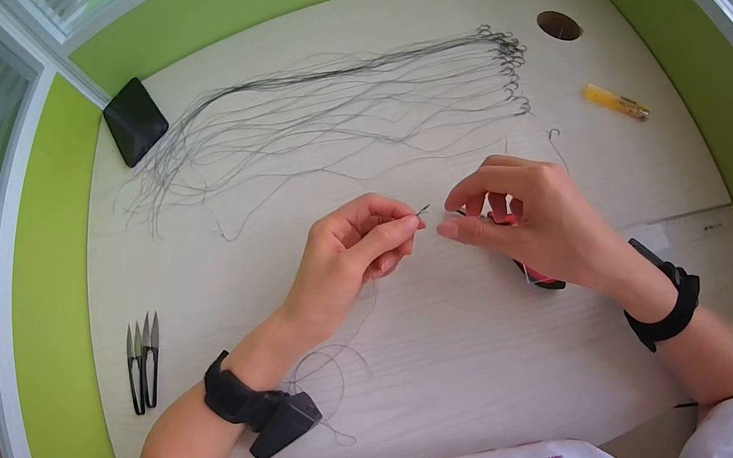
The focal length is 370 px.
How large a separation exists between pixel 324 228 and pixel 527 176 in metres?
0.143

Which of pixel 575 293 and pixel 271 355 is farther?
pixel 575 293

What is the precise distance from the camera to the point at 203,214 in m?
0.379

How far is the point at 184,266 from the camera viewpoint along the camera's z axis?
1.193 ft

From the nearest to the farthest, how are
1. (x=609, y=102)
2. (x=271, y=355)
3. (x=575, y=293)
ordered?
(x=271, y=355), (x=575, y=293), (x=609, y=102)

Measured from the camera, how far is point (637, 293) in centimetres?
18.5

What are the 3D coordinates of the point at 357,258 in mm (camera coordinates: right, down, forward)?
(-6, 19, 249)

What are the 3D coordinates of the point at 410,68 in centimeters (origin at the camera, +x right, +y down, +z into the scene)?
(4.7, -18.1, 39.1)

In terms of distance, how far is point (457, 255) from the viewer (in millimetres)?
314

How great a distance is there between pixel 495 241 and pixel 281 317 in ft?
0.513

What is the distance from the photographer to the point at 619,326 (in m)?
0.269

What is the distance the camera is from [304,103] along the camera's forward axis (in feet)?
1.308

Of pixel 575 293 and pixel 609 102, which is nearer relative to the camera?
pixel 575 293

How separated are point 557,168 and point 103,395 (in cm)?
51.7

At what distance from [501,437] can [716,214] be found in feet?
1.145

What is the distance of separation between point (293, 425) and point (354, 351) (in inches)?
3.31

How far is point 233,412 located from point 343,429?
0.322 feet

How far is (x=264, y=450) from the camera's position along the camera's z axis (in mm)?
265

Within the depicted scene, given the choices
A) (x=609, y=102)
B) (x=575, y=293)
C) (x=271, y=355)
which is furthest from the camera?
(x=609, y=102)

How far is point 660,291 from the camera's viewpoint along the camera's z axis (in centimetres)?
18.5

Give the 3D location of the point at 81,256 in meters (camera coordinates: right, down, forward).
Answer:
(-0.375, 0.025, 0.382)

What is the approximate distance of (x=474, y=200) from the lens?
0.885ft
